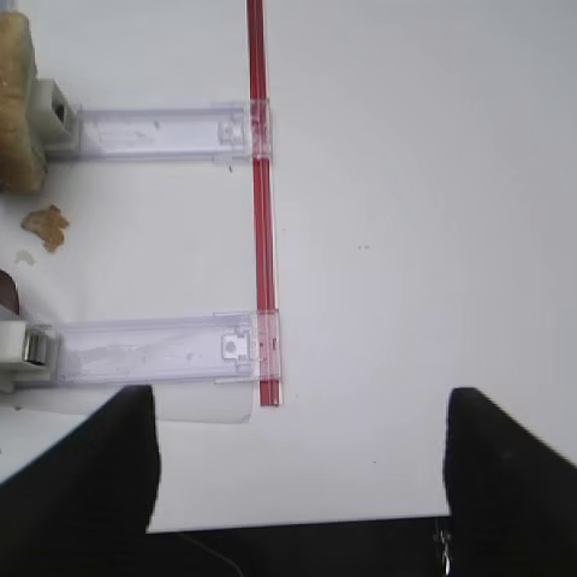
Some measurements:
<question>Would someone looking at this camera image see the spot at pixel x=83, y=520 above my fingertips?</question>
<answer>No</answer>
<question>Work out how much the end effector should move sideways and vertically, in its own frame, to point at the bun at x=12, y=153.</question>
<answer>Left 0.141m; up 0.021m</answer>
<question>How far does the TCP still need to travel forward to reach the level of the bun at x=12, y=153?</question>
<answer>0.193m</answer>
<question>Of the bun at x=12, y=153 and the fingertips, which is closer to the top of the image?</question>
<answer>The bun at x=12, y=153</answer>
